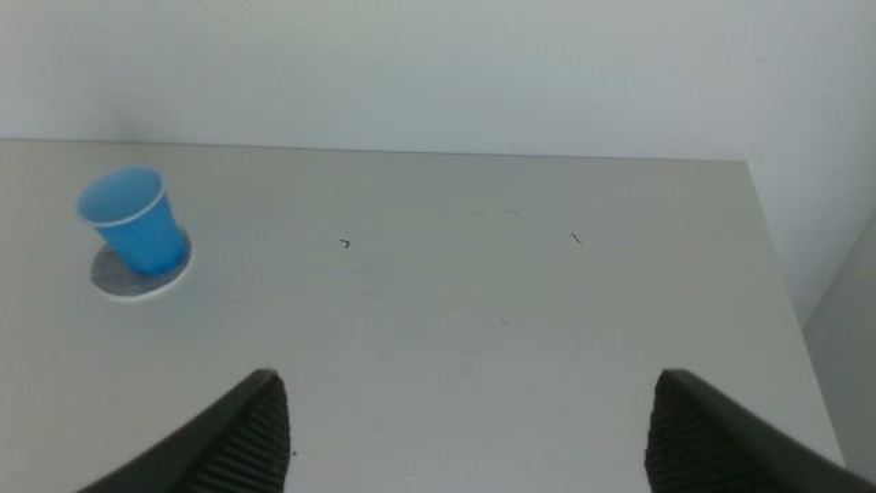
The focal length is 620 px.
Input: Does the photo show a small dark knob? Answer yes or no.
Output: No.
